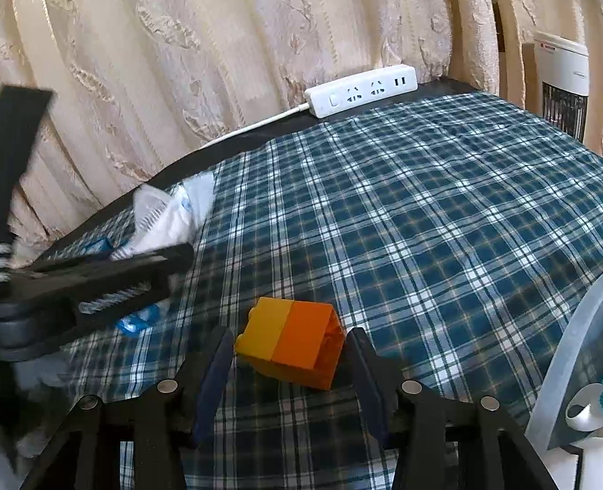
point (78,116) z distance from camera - 32 cm
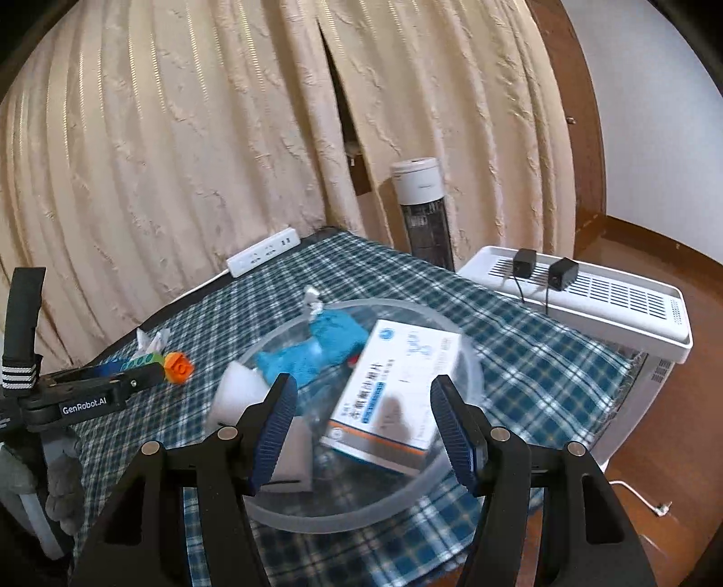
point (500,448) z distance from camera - 7 cm
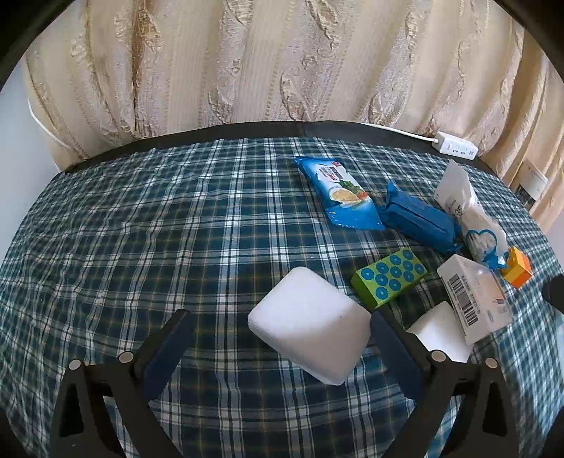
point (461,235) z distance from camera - 18 cm
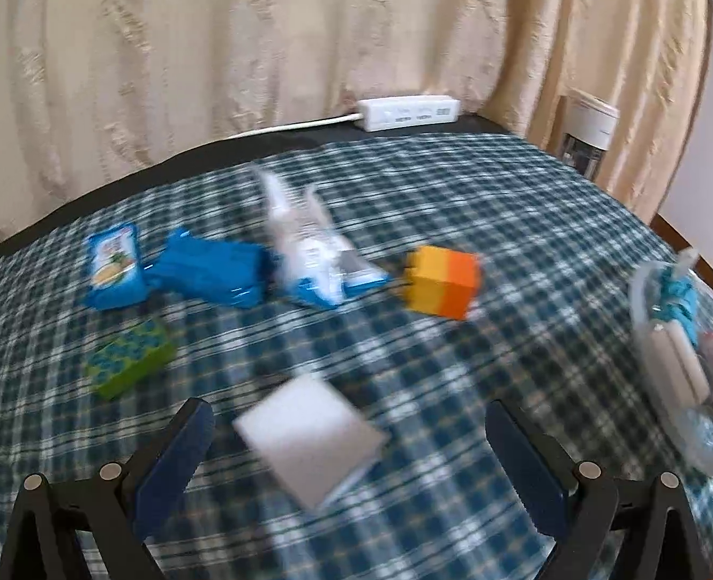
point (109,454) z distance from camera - 13 cm
